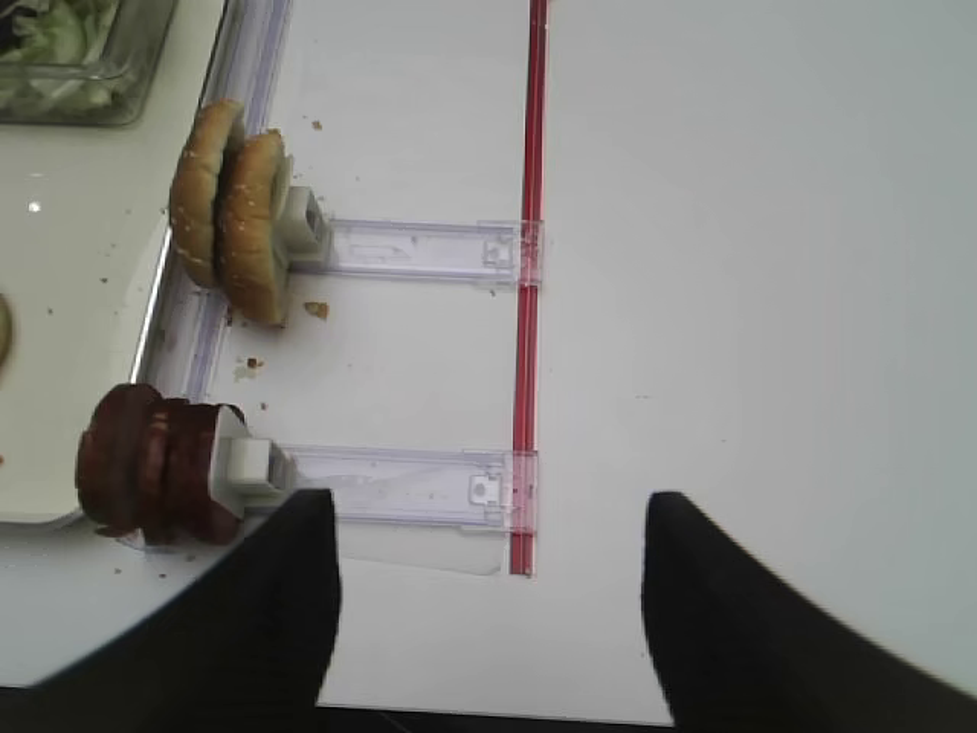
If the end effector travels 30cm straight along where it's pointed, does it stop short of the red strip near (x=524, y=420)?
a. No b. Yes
a

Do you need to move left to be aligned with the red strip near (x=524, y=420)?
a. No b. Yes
a

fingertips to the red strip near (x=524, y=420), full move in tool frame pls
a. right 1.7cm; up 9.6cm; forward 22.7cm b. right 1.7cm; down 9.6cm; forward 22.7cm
b

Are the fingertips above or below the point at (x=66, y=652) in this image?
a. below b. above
b

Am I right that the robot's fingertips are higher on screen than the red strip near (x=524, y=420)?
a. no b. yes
a

